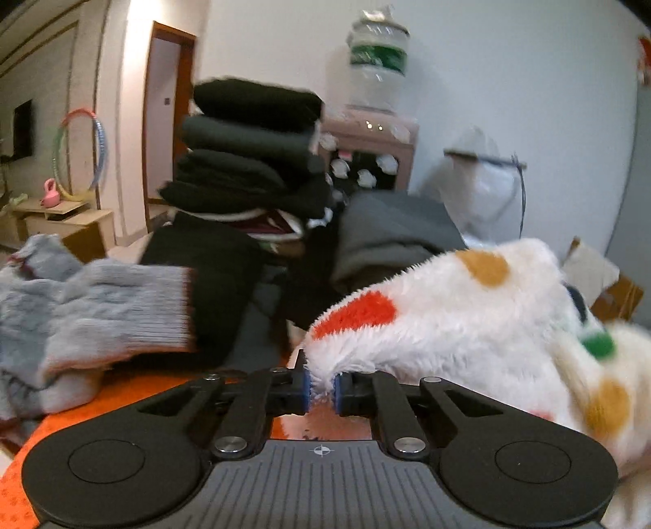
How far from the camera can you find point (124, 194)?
217.4 centimetres

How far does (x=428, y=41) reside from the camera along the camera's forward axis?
0.747 m

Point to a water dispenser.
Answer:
(374, 134)

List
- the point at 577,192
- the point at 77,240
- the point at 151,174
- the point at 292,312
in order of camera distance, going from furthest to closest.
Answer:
the point at 151,174, the point at 577,192, the point at 77,240, the point at 292,312

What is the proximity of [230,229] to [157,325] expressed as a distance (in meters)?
0.203

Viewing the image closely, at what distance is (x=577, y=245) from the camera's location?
88.2cm

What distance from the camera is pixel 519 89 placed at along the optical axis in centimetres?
76.0

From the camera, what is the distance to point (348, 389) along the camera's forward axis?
0.099 m

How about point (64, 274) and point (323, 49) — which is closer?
point (64, 274)

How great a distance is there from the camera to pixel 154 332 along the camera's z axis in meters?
0.252

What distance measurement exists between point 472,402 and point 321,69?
109.9 centimetres

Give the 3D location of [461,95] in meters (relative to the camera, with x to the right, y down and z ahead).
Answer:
(0.481, -0.646, 0.826)

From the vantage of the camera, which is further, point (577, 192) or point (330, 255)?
point (577, 192)

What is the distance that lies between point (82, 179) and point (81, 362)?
292.1 cm

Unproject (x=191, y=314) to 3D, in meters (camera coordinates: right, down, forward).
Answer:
(-0.121, 0.029, 0.265)

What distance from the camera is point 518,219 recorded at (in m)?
0.905

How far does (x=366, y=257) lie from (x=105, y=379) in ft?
1.138

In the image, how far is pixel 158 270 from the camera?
0.269 metres

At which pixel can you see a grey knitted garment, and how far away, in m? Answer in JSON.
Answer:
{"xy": [81, 309], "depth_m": 0.239}
